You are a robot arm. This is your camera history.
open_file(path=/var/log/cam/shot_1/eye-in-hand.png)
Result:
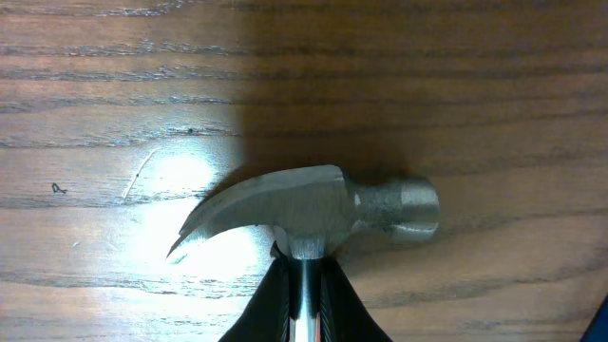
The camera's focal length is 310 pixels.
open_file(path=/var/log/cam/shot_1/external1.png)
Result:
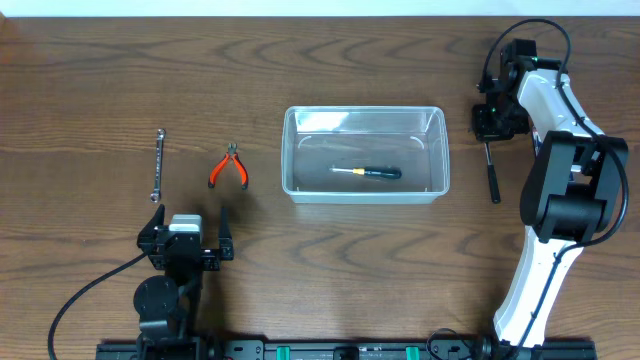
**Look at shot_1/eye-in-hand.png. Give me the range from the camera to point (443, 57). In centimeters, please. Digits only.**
7.3

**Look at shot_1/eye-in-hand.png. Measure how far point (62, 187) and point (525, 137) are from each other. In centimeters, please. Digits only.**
12.7

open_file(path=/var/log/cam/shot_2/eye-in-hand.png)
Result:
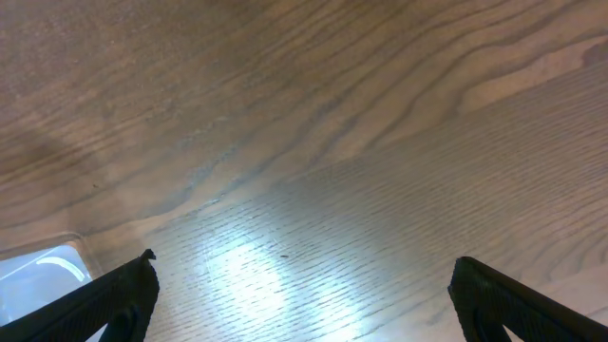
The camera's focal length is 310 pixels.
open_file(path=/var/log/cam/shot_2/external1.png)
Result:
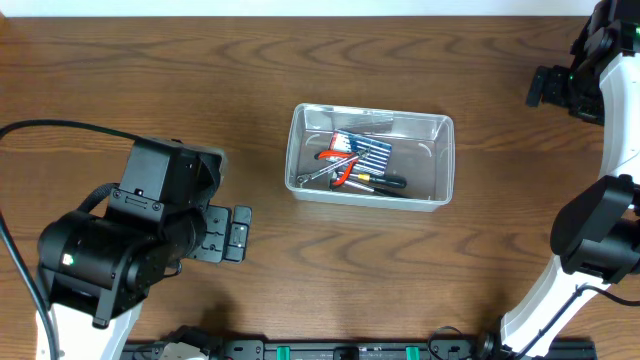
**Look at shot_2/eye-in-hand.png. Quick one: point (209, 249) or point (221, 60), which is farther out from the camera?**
point (209, 249)

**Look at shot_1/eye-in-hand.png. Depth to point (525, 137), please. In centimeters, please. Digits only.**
8.1

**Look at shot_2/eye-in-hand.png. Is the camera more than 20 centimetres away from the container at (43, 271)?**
yep

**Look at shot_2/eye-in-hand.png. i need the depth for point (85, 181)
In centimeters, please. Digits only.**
23.8

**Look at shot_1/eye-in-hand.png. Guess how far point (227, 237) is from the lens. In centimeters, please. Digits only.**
9.2

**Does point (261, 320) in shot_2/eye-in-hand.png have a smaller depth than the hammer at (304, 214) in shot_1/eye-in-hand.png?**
nope

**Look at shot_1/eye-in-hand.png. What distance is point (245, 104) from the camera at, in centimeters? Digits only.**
7.7

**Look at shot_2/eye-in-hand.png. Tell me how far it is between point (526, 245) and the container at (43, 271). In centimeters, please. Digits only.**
41.5

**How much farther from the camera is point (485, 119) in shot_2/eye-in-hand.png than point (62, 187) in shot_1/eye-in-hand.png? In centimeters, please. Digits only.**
15.6

